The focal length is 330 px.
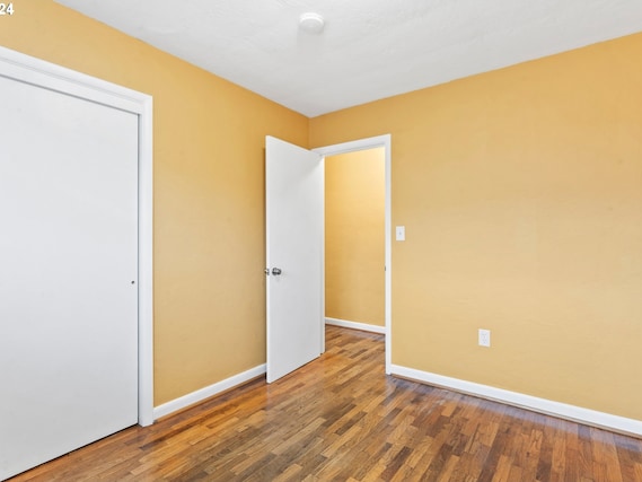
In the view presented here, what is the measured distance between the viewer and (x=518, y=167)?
2.43m

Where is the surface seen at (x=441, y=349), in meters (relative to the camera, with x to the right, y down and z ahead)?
(1.01, 0.91, 2.76)

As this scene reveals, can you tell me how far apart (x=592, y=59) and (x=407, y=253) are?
1826mm

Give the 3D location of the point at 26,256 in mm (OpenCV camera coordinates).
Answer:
(-1524, 82, 1725)

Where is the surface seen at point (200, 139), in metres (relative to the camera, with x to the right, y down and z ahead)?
(-0.91, -0.77, 2.51)

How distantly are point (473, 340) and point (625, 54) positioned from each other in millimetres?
2157

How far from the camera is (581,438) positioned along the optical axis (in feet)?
6.61

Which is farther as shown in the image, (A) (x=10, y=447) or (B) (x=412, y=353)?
(B) (x=412, y=353)

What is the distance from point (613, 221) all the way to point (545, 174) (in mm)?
502

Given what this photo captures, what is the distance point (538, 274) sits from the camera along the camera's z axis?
92.8 inches

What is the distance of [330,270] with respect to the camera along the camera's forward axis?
471cm

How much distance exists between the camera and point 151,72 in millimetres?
2215

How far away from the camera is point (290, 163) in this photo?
10.1ft

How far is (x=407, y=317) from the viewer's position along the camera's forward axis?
2.93 meters

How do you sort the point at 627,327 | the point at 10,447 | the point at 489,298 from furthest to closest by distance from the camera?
the point at 489,298 → the point at 627,327 → the point at 10,447

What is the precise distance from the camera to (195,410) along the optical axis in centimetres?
238

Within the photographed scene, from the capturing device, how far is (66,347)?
1.86m

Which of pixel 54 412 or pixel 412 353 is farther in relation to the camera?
pixel 412 353

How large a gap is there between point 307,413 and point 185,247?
1463 mm

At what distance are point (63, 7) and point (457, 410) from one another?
3487 millimetres

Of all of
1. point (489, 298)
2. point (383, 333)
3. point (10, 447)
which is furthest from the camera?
point (383, 333)

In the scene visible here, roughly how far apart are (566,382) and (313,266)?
2201 millimetres

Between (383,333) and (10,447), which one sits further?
(383,333)
